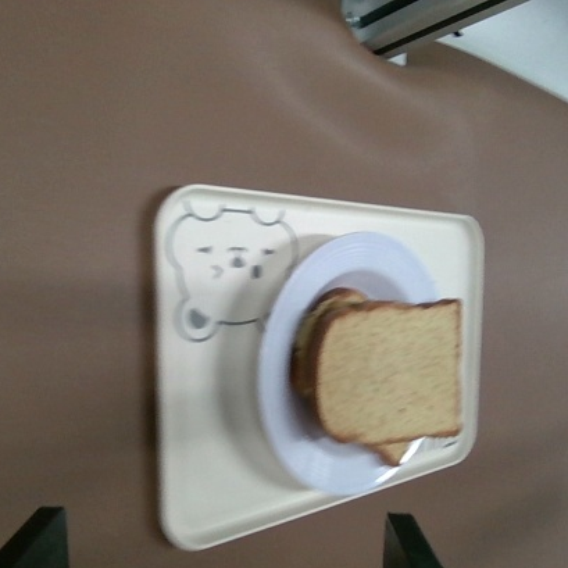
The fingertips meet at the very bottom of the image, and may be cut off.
Operator: if the hand moves 620 mm straight ahead, does it still fall short of the tray seen at (231,245)
Robot: No.
Operator: To aim at the plate seen at (370,263), where should the TCP go, across and up or down in millimetres? Answer in a sentence.
Robot: To point right at the plate seen at (370,263), I need to shift 105 mm right and 100 mm up.
Operator: How much should the hand move up or down, in its own frame, to line up with the tray seen at (231,245) in millimetres? Answer in a sentence.
Robot: In end-effector coordinates, the vertical delta from the gripper's pointing axis to the tray seen at (231,245) is 111 mm up.
